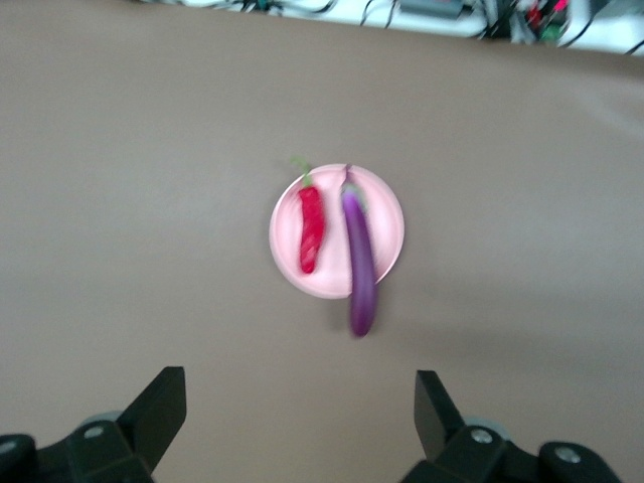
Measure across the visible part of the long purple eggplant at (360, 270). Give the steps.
Physical size: about 22.1 cm
Endpoints: (354, 183), (365, 334)
Size in the image = sqrt((365 - 354)^2 + (334 - 183)^2) = 151 px
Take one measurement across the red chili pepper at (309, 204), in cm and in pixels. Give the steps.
Physical size: about 16.7 cm
Endpoints: (306, 163), (314, 268)
Size in the image = sqrt((314 - 306)^2 + (268 - 163)^2) = 105 px
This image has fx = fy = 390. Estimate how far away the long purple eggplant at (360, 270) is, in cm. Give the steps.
Distance from the camera = focal length * physical size / size in the image = 390 * 22.1 / 151 = 57.1 cm
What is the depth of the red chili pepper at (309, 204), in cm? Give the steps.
Distance from the camera = focal length * physical size / size in the image = 390 * 16.7 / 105 = 62.0 cm
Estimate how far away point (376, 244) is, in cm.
60.7
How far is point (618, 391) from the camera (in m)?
0.599
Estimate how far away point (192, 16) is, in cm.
61.9
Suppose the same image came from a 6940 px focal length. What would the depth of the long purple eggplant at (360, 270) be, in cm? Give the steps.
Distance from the camera = focal length * physical size / size in the image = 6940 * 22.1 / 151 = 1015.7 cm
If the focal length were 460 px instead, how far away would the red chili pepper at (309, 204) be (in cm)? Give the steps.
Distance from the camera = focal length * physical size / size in the image = 460 * 16.7 / 105 = 73.2 cm
